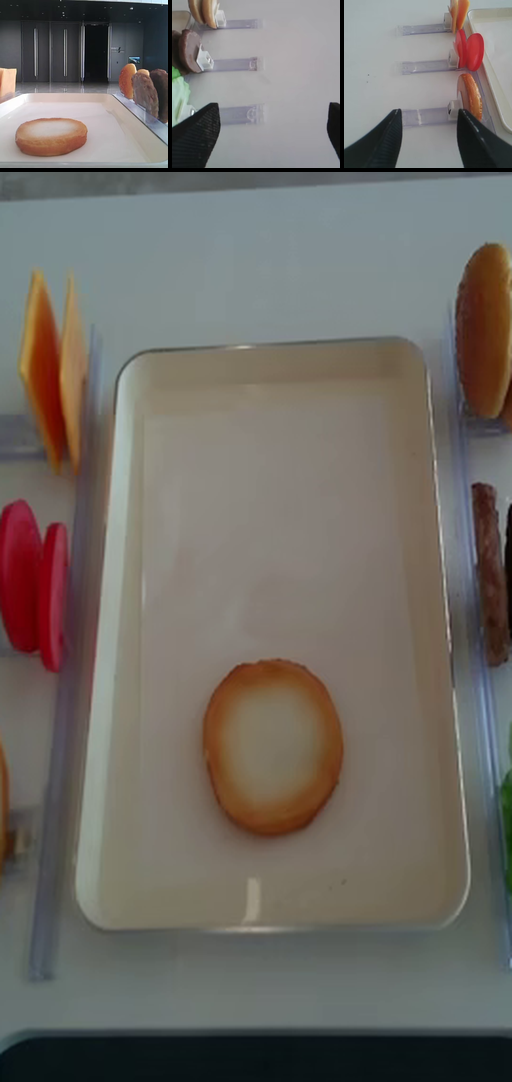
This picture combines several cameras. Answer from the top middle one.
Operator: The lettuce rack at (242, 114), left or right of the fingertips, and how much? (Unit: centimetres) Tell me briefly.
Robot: Estimate: 6.0cm to the left.
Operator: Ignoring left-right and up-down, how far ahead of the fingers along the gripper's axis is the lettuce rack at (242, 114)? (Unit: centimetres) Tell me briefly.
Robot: Roughly 17.7cm.
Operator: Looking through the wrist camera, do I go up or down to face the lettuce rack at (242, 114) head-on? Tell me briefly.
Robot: In the picture, down.
